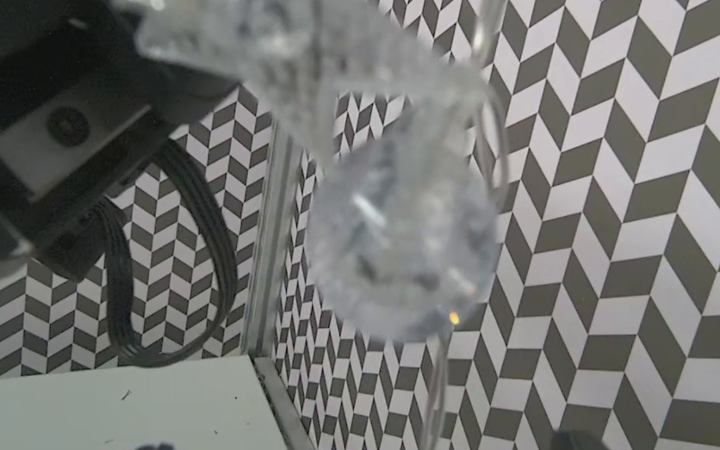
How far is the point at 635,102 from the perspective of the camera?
0.293 metres

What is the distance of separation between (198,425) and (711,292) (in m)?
0.509

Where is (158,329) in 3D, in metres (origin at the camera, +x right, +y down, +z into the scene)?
(-0.253, 0.119, 0.728)

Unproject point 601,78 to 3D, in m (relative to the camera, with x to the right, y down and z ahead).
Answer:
(0.124, -0.073, 0.307)

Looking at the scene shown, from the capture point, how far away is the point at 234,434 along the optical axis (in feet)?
2.081

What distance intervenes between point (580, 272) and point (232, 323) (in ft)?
1.741

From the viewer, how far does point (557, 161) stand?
334mm

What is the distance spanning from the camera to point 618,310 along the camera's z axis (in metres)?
0.304

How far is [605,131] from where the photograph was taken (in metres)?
0.307

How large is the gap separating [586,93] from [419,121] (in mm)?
271

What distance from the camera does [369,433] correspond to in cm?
51.4

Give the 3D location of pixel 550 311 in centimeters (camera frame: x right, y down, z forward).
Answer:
(10.3, 4.1, 34.2)

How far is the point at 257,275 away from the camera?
722mm

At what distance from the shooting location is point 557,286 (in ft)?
1.107

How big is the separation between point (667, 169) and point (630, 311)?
6.5 cm

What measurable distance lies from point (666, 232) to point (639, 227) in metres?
0.013

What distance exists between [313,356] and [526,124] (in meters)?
0.363

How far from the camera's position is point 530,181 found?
353 millimetres
